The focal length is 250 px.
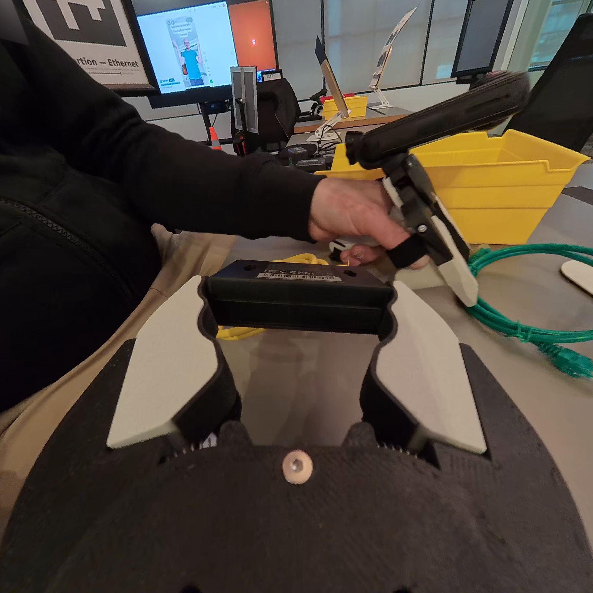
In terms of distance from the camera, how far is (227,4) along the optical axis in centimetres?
258.9

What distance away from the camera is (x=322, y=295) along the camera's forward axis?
0.112m

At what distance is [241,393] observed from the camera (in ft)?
0.657

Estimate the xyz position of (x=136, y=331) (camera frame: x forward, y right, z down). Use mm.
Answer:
(285, -182, 40)

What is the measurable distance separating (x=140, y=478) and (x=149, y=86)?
0.900 m

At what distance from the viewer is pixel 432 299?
26.4cm

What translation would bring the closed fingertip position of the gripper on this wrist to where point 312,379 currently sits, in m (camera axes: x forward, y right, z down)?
(0.061, 0.013, 0.078)

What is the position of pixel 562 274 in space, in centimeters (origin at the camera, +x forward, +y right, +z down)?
(27.4, 29.3, -2.5)

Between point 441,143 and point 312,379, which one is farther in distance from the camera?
point 441,143

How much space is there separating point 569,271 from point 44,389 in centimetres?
54.2

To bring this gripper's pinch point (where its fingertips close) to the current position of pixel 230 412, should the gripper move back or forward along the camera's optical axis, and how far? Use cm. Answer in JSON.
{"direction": "forward", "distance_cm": 4.5}

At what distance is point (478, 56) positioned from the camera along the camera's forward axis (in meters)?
1.259

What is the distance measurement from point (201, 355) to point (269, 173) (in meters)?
0.242

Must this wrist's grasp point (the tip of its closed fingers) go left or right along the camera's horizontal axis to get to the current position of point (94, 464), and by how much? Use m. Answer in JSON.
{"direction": "left", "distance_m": 0.043}

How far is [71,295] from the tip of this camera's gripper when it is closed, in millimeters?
228

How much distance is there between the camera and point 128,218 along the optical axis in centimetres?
31.0

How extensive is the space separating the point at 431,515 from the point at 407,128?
0.243m

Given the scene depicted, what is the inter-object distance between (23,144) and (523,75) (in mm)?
411

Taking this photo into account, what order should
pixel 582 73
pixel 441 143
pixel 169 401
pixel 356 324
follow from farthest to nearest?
pixel 582 73 > pixel 441 143 > pixel 356 324 > pixel 169 401

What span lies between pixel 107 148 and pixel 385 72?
519.6cm

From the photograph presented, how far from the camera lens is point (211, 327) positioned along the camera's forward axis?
10.2 cm

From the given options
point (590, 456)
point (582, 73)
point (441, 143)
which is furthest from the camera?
point (582, 73)

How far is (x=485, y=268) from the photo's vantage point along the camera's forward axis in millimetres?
295

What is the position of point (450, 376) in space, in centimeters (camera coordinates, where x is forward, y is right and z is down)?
(7.3, 4.5, 2.3)

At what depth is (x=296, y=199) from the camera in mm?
260

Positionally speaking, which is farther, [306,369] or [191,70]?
[191,70]

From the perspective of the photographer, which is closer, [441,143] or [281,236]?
[281,236]
